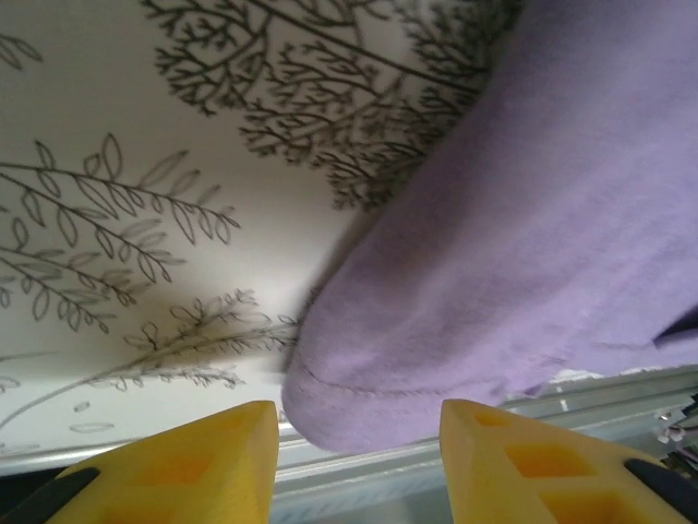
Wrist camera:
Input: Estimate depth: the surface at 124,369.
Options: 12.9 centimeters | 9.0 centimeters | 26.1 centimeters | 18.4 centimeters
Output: 9.0 centimeters
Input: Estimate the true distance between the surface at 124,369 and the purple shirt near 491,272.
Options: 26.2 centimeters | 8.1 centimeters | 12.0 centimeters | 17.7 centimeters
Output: 8.1 centimeters
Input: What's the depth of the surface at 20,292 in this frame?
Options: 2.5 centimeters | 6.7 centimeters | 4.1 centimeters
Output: 6.7 centimeters
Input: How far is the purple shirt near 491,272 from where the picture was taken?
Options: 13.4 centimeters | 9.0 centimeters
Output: 9.0 centimeters
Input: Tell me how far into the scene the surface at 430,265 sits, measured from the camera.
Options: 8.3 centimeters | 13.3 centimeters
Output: 8.3 centimeters
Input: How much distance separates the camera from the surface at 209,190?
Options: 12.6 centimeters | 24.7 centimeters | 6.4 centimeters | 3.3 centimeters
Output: 6.4 centimeters
